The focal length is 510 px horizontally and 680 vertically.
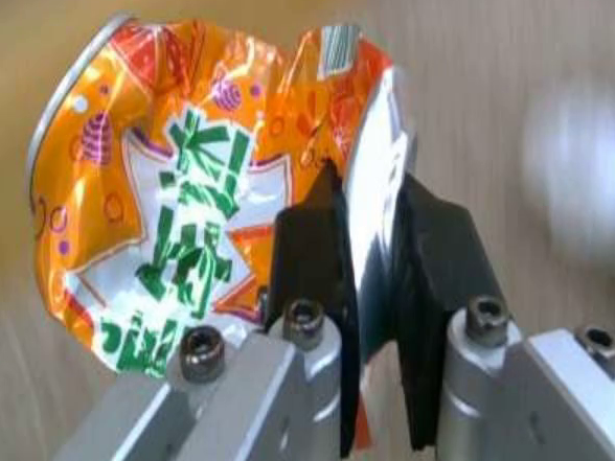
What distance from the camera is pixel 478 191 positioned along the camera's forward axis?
352mm

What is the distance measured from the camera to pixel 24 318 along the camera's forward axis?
375 mm

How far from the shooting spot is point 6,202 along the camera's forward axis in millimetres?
336

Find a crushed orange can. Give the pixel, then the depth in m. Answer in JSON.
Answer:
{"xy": [172, 203], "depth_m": 0.153}

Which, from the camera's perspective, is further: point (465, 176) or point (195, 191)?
point (465, 176)

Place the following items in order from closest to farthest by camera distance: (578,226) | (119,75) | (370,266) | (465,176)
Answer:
(370,266) < (119,75) < (578,226) < (465,176)

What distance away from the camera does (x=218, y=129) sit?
0.156m

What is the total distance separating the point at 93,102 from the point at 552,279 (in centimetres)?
27.0

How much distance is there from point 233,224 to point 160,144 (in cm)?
2.9

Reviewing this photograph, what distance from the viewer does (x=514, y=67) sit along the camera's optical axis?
0.408 m

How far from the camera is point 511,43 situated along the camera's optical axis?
0.424 m

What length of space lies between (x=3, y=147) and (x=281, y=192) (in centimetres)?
26.8

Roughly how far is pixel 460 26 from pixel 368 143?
1.204 ft

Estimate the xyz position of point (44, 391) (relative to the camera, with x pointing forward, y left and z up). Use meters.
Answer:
(0.344, 0.175, -0.080)

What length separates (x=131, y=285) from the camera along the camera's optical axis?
15.0cm

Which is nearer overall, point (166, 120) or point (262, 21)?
point (166, 120)

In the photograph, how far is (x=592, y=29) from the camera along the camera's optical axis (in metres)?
0.412

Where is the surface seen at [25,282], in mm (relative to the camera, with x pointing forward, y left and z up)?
(370, 203, -28)
